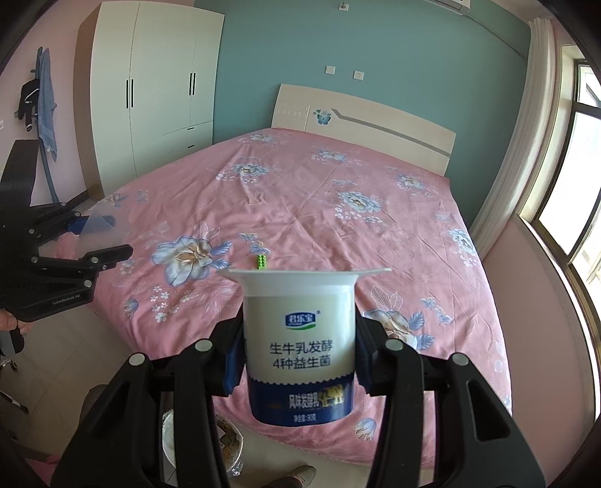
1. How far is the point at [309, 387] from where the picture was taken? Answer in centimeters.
~6.7 centimeters
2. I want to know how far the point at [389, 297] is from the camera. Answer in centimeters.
~62.0 centimeters
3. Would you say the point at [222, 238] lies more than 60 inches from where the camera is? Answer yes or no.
No
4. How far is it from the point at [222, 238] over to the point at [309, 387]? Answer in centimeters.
~70.2 centimeters
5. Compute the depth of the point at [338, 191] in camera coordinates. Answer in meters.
~1.133 meters
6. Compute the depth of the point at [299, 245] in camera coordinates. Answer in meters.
~0.753 meters
